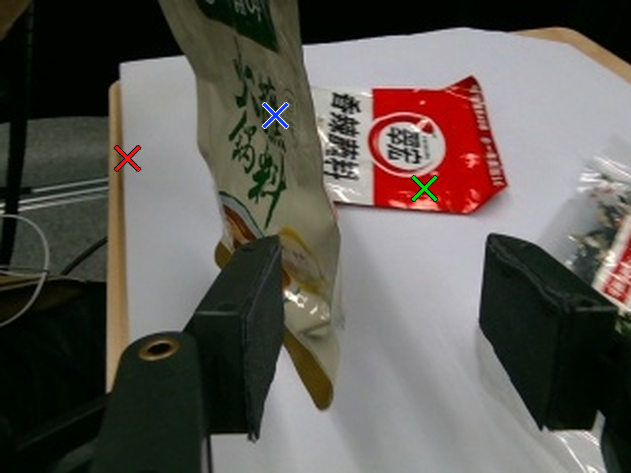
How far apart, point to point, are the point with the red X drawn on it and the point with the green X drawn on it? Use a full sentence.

The 3D distance between the point with the red X drawn on it and the point with the green X drawn on it comes to 230 millimetres.

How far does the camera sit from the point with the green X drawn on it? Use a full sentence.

In this image, the depth of the point with the green X drawn on it is roughly 315 millimetres.

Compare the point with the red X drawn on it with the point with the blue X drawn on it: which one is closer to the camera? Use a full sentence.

Of the point with the red X drawn on it and the point with the blue X drawn on it, the shallower in depth is the point with the blue X drawn on it.

